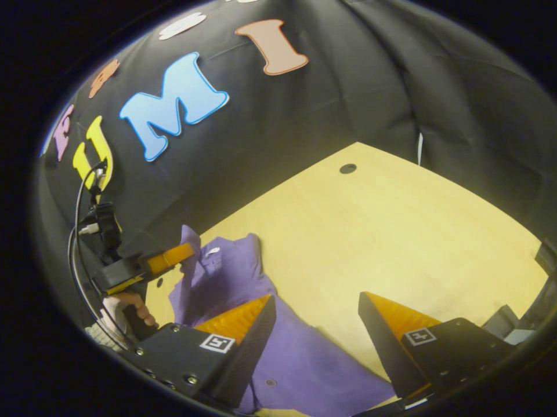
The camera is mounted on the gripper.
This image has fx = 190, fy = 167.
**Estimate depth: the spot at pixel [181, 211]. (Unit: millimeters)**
641mm

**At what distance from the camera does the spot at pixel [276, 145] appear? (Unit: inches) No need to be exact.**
23in

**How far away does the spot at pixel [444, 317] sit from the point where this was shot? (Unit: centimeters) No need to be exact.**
13cm

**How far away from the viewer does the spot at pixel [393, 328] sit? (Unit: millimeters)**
69mm

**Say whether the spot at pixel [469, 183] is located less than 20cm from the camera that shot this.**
no

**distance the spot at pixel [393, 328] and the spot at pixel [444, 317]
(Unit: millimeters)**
197mm

